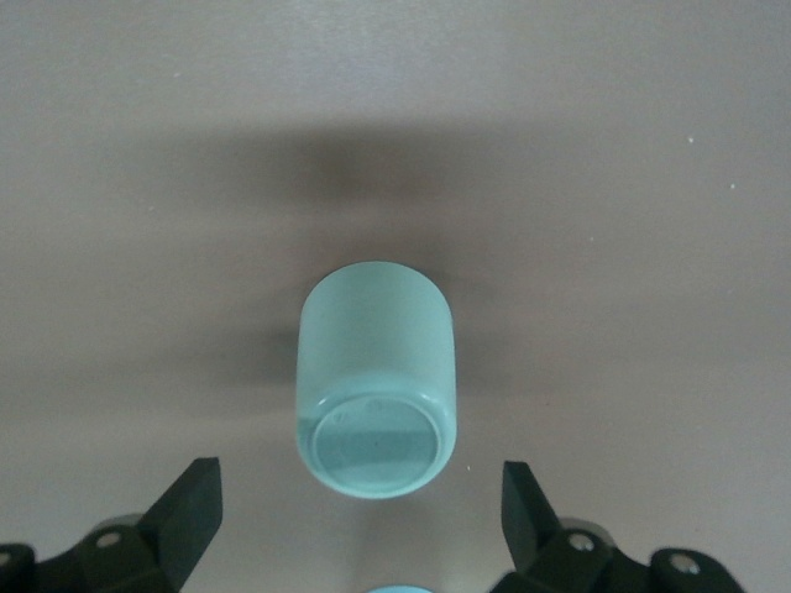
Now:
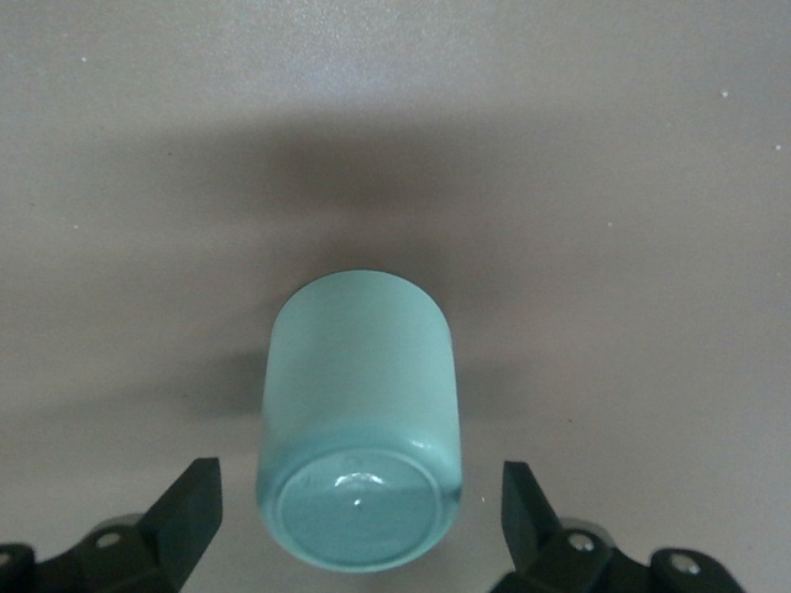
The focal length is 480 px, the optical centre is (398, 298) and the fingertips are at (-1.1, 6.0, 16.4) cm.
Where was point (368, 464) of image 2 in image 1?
[385, 408]
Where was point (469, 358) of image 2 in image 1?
[465, 340]
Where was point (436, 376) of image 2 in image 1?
[440, 348]
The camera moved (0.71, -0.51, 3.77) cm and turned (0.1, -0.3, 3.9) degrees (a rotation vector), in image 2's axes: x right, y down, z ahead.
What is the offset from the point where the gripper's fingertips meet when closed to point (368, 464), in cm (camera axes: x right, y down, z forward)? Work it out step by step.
In image 1: (385, 408)
Lens distortion: small
Without the rotation = (385, 408) rotated by (-0.1, 0.3, -3.9) degrees = (395, 409)
Parallax in y = 409 - 464 = -55 px
Pixels from centre = 409 - 298 = 111 px
Depth = (focal length * move down - pixels from centre * move ahead) / parallax = (480 * (-0.51) - 111 * 3.77) / (-55) = (-244.8 - 418.47) / (-55) = -663.27 / (-55) = 12.1 cm
Right of the camera = (x - centre x) * depth / focal length = (368 - 398) * 12.1 / 480 = -0.8 cm
Down from the camera = (y - centre y) * depth / focal length = (464 - 298) * 12.1 / 480 = 4.2 cm
From the fingertips = (right, down, depth) - fingertips = (-0.8, 4.2, 12.1) - (-1.1, 6.0, 16.4) = (0.3, -1.8, -4.3) cm
If I closed now, would that point be between the fingertips? no
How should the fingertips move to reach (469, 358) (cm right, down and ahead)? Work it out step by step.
In image 1: (465, 340)
Lens distortion: small, but the shift is too small to rely on once the turn is undone
Estimated depth ~ 20.7 cm
Right of the camera = (x - centre x) * depth / focal length = (469 - 398) * 20.7 / 480 = 3.1 cm
Down from the camera = (y - centre y) * depth / focal length = (358 - 298) * 20.7 / 480 = 2.6 cm
From the fingertips = (right, down, depth) - fingertips = (3.1, 2.6, 20.7) - (-1.1, 6.0, 16.4) = (4.2, -3.4, 4.3) cm
If I closed now, would that point be between the fingertips? no
